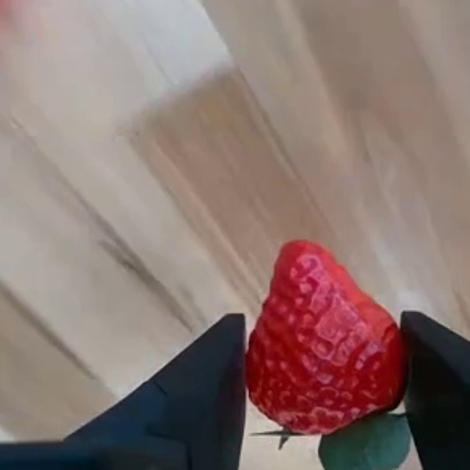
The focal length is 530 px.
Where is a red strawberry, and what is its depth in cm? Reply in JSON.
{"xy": [325, 359], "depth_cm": 9.0}
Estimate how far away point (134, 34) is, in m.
0.111
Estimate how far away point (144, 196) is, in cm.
13.0
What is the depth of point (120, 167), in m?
0.127
